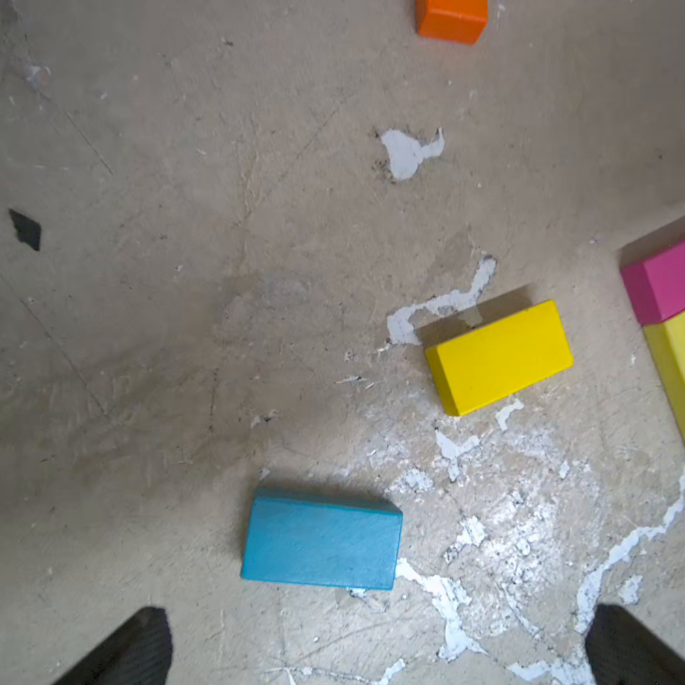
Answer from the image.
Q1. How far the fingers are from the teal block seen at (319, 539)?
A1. 7.8 cm

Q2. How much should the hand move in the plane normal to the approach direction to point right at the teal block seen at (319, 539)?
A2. 2.5 cm to the left / 3.8 cm down

